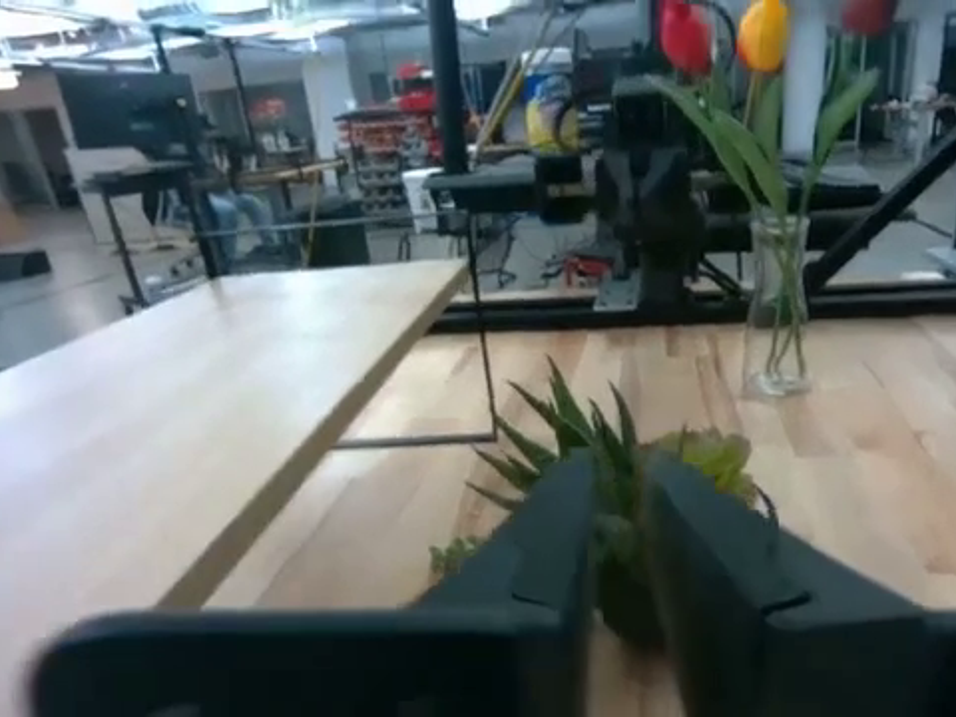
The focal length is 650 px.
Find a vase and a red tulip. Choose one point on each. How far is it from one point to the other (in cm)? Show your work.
Vase: pixel (775, 361), depth ≈ 57.7 cm
Red tulip: pixel (686, 32), depth ≈ 54.4 cm
Difference across the image ≈ 29.2 cm
Depth difference = 57.7 - 54.4 = 3.3 cm
Total distance = √(difference across the image² + depth difference²) = √(29.2² + 3.3²) = 29.4 cm
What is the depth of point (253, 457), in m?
0.214
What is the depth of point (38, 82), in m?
4.105
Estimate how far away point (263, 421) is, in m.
0.237
